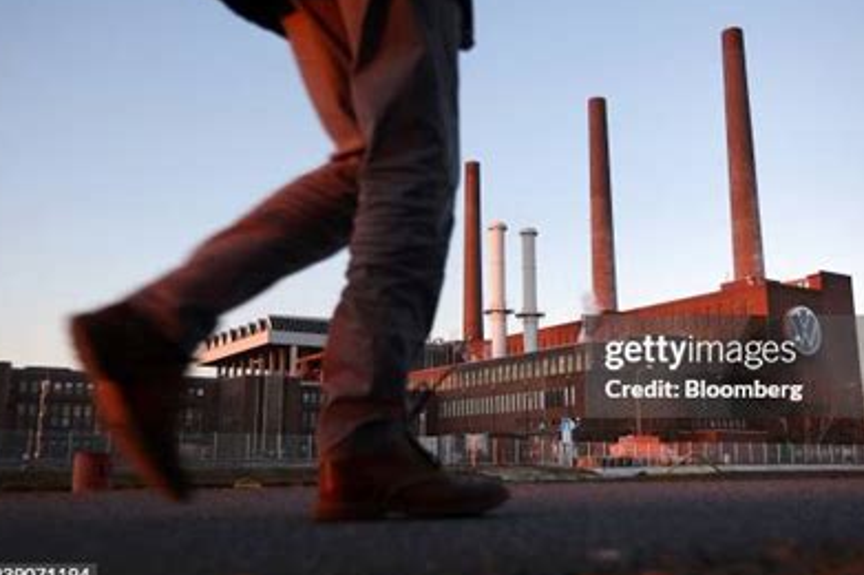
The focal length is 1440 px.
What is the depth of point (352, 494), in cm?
215.6
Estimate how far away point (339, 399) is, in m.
2.161
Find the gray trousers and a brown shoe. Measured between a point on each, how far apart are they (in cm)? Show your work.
Gray trousers: pixel (350, 193), depth ~ 218.9 cm
Brown shoe: pixel (135, 390), depth ~ 213.6 cm
Offset in the image plane ~ 43.1 cm
Depth offset = 218.9 - 213.6 = 5.3 cm
Total distance = sqrt(offset in the image plane**2 + depth offset**2) = sqrt(43.1**2 + 5.3**2) = 43.4 cm
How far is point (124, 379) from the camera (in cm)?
213.6
